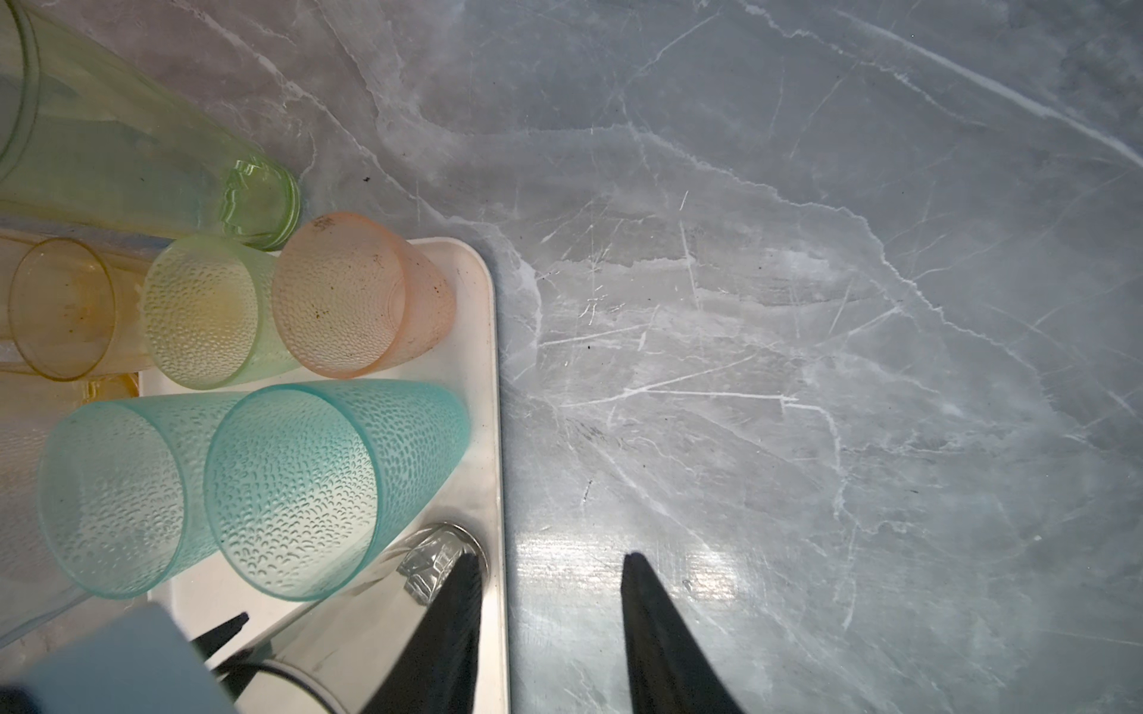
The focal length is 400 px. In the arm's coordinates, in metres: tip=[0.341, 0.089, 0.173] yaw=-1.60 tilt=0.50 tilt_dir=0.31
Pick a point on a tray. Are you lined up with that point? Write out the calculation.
Tray: at (204, 596)
Where the gripper would land: (599, 432)
Error right in the image ~ -0.293 m
Error up in the image ~ -0.123 m
Image right, in the arm's axes = (cos(yaw), sin(yaw)) = (cos(-1.60), sin(-1.60)) = (-0.029, -1.000)
Image up, in the arm's axes = (-sin(yaw), cos(yaw)) = (1.000, -0.029)
Move = error right * image right + error up * image up = -0.293 * (-0.029, -1.000) + (-0.123) * (1.000, -0.029) = (-0.115, 0.297) m
Goal = tip + move = (0.341, 0.089) + (-0.115, 0.297) = (0.226, 0.386) m
Length of the move = sqrt((-0.115)**2 + 0.297**2) = 0.318 m
Lined up (within 0.02 m)? 0.318 >= 0.02, so no
